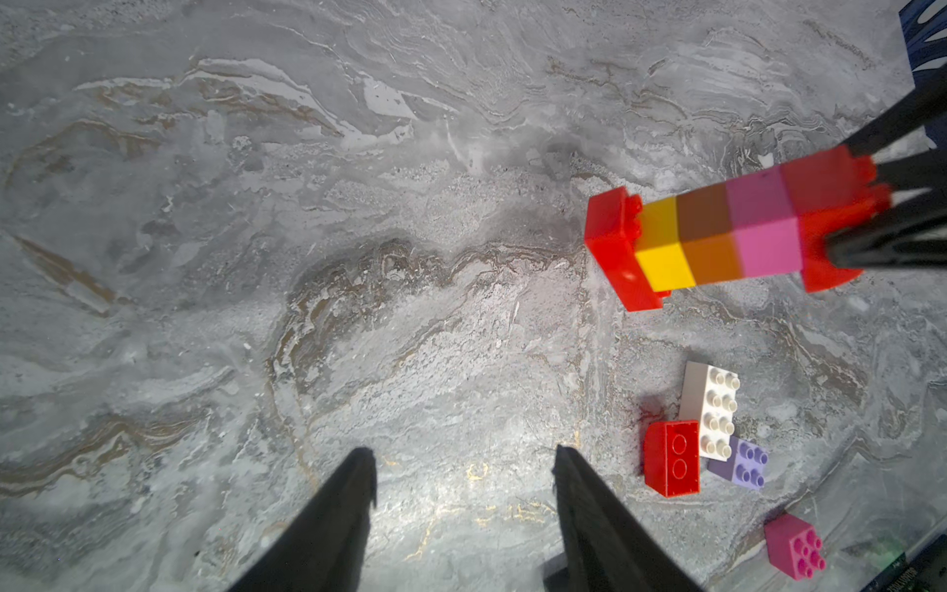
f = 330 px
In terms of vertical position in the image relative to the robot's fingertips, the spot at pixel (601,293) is further up.
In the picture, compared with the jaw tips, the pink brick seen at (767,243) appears higher.
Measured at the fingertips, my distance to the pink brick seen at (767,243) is 16 cm.
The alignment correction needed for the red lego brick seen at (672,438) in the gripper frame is 15 cm right and 12 cm down.
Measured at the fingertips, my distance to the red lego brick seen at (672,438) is 22 cm.
